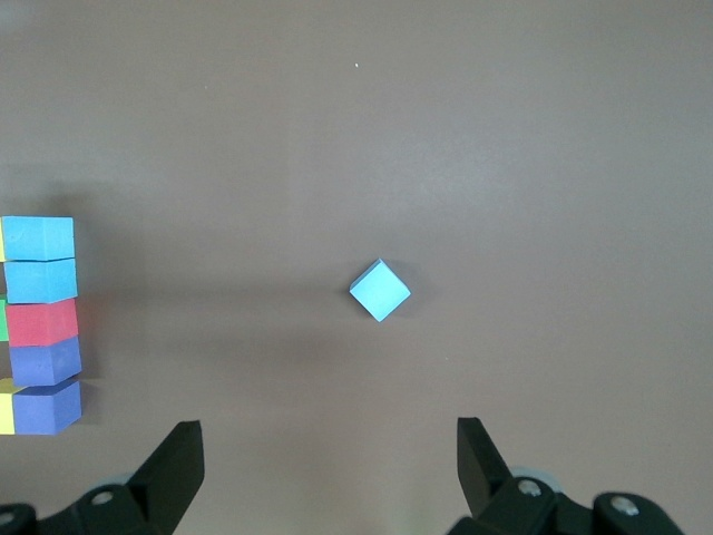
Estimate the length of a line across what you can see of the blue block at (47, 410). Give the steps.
True size ~ 6.9 cm
Opposite edges: (45, 386), (49, 434)
Size in pixels = sqrt((49 - 45)**2 + (434 - 386)**2) = 48 px
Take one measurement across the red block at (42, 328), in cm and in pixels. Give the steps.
True size ~ 6.0 cm
Opposite edges: (40, 304), (44, 345)
Size in pixels = sqrt((44 - 40)**2 + (345 - 304)**2) = 41 px
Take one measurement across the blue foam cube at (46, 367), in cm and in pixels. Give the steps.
True size ~ 5.6 cm
Opposite edges: (43, 347), (49, 384)
Size in pixels = sqrt((49 - 43)**2 + (384 - 347)**2) = 37 px
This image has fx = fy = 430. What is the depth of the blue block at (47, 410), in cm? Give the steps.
Depth = focal length * true size / size in pixels = 430 * 6.9 / 48 = 61.8 cm
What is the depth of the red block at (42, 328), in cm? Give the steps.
Depth = focal length * true size / size in pixels = 430 * 6.0 / 41 = 62.9 cm
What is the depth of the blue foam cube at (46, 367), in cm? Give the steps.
Depth = focal length * true size / size in pixels = 430 * 5.6 / 37 = 65.1 cm
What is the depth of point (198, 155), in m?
0.632
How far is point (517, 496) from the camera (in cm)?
10.2
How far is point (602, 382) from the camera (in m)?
0.657
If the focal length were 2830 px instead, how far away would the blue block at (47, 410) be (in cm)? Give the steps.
Depth = focal length * true size / size in pixels = 2830 * 6.9 / 48 = 406.8 cm
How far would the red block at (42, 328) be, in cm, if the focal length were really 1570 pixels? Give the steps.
Depth = focal length * true size / size in pixels = 1570 * 6.0 / 41 = 229.8 cm
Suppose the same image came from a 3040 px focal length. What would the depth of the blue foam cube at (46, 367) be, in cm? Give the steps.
Depth = focal length * true size / size in pixels = 3040 * 5.6 / 37 = 460.1 cm
